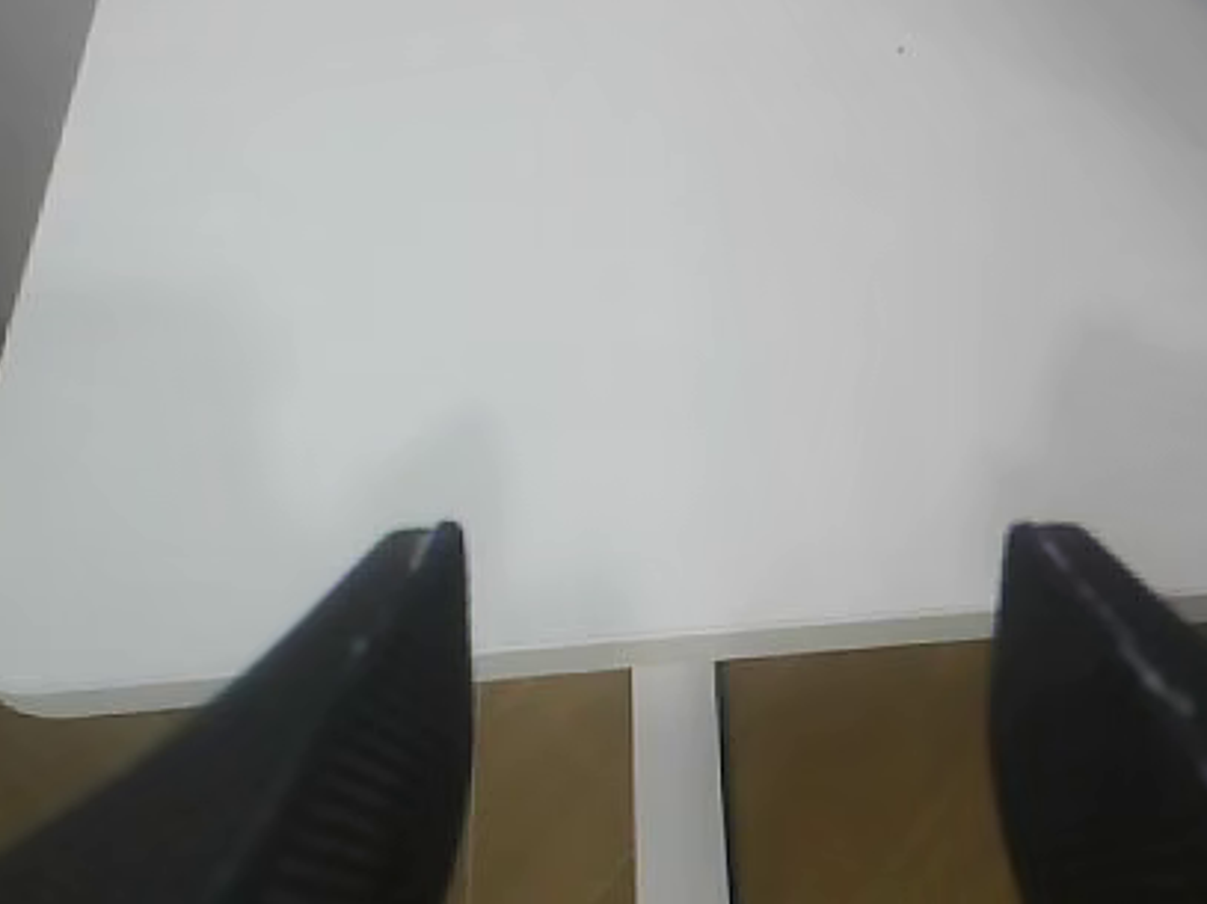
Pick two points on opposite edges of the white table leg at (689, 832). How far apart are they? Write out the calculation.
Real size ≈ 4.9 cm
Edges: (635, 836), (721, 831)
Apparent size = sqrt((721 - 635)^2 + (836 - 831)^2) = 86 px
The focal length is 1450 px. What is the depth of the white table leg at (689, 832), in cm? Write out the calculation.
Depth = focal length * real size / apparent size = 1450 * 4.9 / 86 = 82.6 cm
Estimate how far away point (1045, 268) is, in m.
0.404
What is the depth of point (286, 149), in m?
0.449
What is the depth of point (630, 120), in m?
0.445
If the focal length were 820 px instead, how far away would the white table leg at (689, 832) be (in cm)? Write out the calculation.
Depth = focal length * real size / apparent size = 820 * 4.9 / 86 = 46.7 cm
